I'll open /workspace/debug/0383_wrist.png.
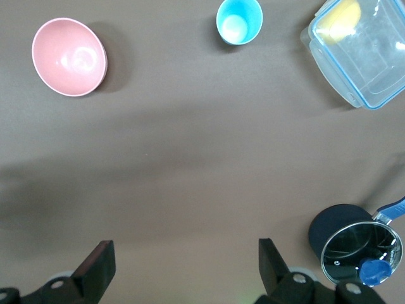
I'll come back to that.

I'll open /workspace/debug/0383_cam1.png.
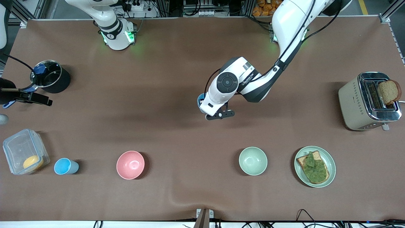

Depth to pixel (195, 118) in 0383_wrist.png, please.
52.5 centimeters
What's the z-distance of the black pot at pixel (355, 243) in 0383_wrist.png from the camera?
52.2 centimeters
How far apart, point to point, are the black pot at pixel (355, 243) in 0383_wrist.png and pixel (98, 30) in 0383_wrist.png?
69.3 centimeters
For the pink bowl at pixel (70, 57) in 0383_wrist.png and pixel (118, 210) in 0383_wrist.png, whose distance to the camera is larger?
Pixel (118, 210) in 0383_wrist.png
